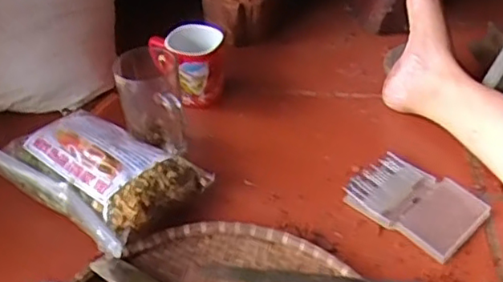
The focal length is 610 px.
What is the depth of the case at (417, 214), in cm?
68.5
